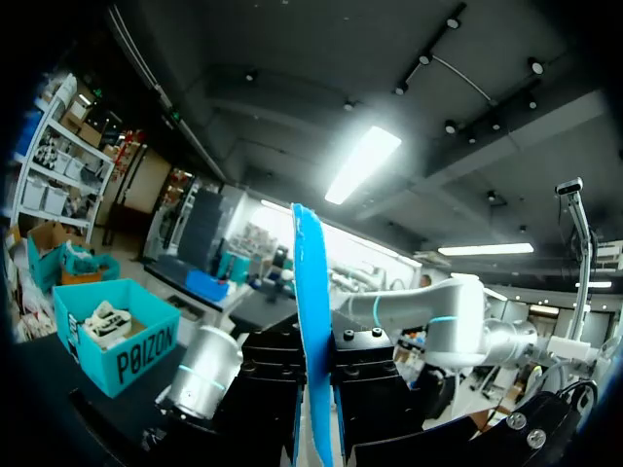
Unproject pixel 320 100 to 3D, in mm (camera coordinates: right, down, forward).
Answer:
(2, -2025, 2464)

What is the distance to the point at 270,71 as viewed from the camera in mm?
2055

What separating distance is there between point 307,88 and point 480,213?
378.4 cm

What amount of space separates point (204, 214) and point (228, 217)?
0.250 meters

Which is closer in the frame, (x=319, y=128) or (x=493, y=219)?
(x=319, y=128)

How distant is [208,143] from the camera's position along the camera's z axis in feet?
11.808

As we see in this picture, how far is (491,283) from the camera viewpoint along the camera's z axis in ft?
18.658

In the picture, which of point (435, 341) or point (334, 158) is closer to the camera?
point (435, 341)

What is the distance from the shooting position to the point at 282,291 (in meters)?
2.238

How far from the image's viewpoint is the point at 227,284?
1485mm

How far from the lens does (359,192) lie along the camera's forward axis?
499.9 centimetres

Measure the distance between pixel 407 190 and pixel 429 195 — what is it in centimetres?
72.9

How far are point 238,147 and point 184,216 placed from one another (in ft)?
7.895

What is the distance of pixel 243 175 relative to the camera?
6214 millimetres

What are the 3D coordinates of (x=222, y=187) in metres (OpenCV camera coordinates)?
(-3.289, -1.804, 6.176)

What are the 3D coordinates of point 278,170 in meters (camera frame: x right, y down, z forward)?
(-1.211, -2.045, 5.654)

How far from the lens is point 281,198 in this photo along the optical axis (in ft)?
20.570

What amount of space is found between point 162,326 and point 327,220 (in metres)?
5.946

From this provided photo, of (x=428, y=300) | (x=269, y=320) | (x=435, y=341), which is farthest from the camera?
(x=269, y=320)

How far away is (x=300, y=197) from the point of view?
632.7 centimetres

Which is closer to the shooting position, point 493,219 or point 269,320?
point 269,320

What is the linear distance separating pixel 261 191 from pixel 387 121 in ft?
15.574

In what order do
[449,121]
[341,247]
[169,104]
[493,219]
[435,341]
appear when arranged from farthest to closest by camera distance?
1. [341,247]
2. [493,219]
3. [169,104]
4. [449,121]
5. [435,341]
